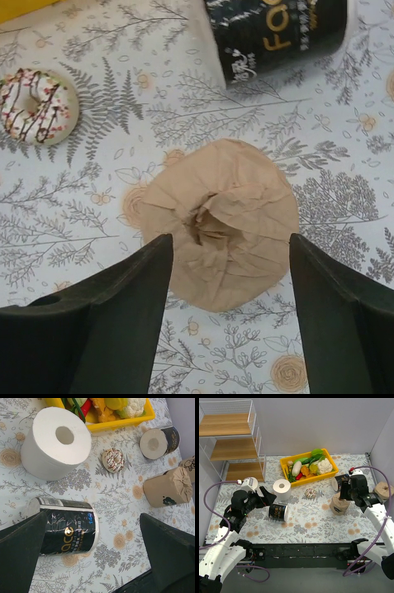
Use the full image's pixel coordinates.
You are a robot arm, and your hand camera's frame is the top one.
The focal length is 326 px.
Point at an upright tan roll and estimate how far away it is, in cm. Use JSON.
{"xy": [221, 233], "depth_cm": 21.3}
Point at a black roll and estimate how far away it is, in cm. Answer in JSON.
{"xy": [279, 31], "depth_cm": 22.4}
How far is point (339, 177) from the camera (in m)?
0.311
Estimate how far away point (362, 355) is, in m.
0.065
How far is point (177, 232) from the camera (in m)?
0.201
